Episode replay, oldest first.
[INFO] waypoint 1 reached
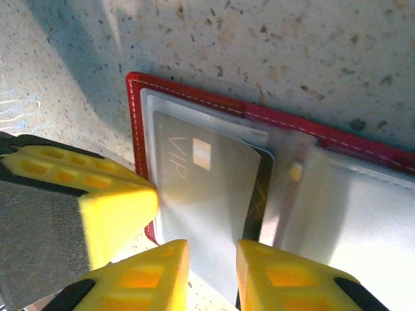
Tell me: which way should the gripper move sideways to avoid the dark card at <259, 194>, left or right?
left
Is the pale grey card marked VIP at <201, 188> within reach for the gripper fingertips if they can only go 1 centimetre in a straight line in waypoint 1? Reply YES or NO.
NO
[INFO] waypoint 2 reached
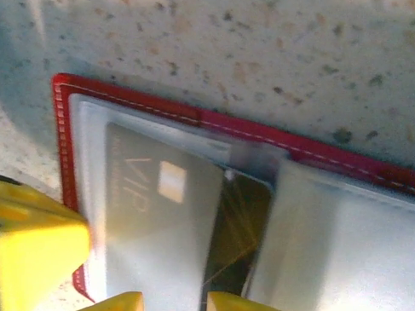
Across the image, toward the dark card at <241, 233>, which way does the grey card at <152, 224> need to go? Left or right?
right
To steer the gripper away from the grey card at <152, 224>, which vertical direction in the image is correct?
down
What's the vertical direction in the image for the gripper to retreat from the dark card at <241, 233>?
down
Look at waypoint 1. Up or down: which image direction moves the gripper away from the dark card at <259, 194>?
down
